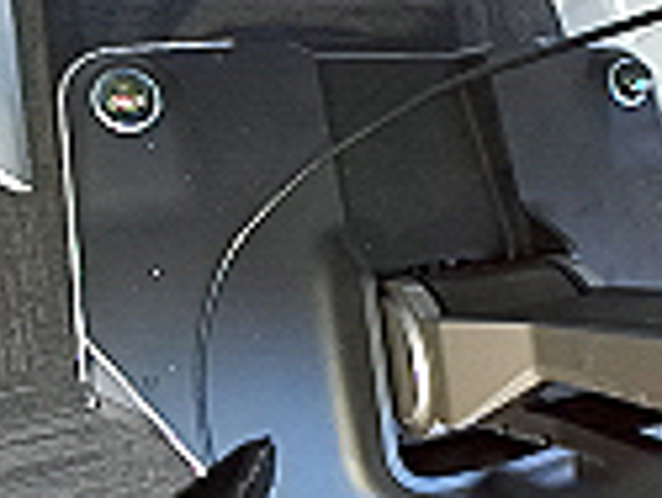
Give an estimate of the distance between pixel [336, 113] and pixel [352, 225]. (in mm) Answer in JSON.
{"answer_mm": 122}
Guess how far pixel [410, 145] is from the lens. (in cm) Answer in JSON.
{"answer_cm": 50.1}
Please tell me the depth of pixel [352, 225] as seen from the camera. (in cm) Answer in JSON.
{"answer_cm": 45.5}
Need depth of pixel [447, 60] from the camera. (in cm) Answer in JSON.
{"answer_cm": 54.8}
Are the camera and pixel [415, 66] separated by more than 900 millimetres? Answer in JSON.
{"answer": false}
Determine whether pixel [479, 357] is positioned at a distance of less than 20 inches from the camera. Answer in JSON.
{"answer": true}
